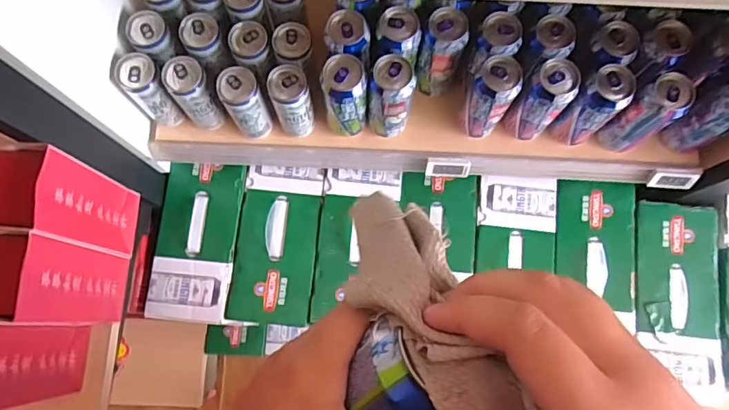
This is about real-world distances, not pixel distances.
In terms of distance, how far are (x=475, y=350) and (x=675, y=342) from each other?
850 mm

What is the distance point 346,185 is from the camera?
3.121 feet

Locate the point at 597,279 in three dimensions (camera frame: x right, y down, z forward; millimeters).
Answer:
(407, 130, 909)

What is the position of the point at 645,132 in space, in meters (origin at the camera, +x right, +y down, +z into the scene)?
(0.417, -0.107, 0.772)

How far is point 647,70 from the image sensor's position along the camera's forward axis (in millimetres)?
749

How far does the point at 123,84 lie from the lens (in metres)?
0.722

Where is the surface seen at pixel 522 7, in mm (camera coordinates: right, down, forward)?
(228, -284, 749)

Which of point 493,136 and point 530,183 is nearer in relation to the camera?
point 493,136

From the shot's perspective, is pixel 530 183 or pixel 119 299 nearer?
pixel 119 299

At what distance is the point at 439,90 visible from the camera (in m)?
0.849

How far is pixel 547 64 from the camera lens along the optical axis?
2.302ft

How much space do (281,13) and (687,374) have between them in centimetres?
88.9

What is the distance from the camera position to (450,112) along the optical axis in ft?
2.834

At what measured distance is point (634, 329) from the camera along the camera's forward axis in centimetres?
89.8

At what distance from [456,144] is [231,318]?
487 millimetres

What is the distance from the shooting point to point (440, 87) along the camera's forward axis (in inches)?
33.29

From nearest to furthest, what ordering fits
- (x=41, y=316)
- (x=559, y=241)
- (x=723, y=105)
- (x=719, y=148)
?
(x=41, y=316)
(x=723, y=105)
(x=719, y=148)
(x=559, y=241)

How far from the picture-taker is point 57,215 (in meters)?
0.624

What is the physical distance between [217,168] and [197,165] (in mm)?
35

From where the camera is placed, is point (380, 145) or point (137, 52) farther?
point (380, 145)

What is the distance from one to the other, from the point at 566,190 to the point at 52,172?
81.3 cm

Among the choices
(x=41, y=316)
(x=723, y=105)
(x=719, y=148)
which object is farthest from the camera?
(x=719, y=148)

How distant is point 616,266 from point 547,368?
32.46 inches
